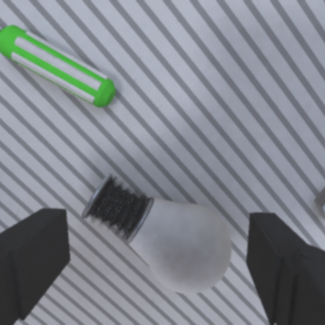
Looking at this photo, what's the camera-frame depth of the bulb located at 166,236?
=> Its depth is about 11.2 cm.
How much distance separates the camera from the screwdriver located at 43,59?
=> Depth: 11.7 cm.
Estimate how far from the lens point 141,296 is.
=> It's 16.7 cm away.
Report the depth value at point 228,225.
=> Somewhere near 14.8 cm.
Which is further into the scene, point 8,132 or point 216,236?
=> The farther one is point 8,132.
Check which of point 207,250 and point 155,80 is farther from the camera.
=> Probably point 155,80.
